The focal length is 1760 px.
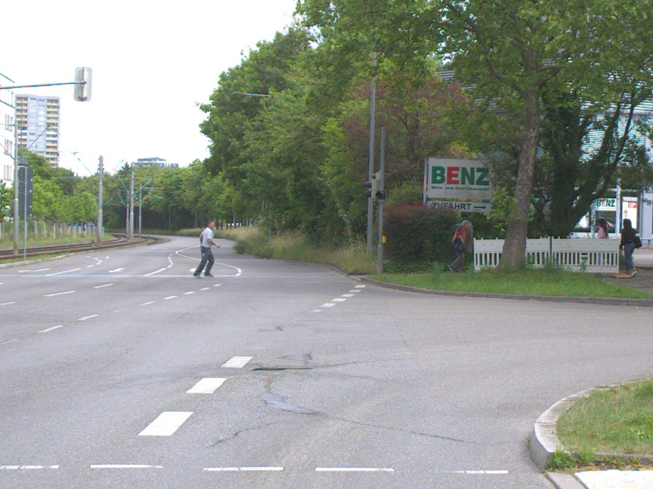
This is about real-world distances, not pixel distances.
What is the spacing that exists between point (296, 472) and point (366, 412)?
335cm

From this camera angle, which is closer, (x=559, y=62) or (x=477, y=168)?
(x=559, y=62)

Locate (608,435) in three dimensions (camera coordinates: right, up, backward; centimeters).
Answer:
(192, -129, -1193)

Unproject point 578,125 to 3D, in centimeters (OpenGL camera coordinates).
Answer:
(773, 365, -5401)

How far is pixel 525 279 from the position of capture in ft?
144

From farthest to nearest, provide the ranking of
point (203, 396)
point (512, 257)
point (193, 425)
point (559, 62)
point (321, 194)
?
point (321, 194) → point (512, 257) → point (559, 62) → point (203, 396) → point (193, 425)

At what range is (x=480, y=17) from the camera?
147 feet

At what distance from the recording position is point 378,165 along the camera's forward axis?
196 ft

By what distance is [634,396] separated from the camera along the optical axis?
14846 millimetres

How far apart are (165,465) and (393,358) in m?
9.39

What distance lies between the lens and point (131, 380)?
1681 centimetres

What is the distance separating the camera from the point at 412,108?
5805 centimetres

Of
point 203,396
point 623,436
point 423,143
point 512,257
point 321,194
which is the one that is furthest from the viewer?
point 321,194

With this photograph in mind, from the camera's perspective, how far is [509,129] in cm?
5022

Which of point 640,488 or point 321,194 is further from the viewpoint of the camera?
point 321,194

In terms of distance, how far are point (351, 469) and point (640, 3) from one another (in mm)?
30456

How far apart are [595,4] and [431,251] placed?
17.0 m

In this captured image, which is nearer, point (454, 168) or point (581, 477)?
point (581, 477)

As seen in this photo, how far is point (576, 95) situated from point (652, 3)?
10436mm

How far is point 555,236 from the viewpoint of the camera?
53.5 m

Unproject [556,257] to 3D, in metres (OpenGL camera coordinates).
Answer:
(6.43, -0.37, -49.07)

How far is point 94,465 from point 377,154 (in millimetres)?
47781

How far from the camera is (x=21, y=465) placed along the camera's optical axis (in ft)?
37.1
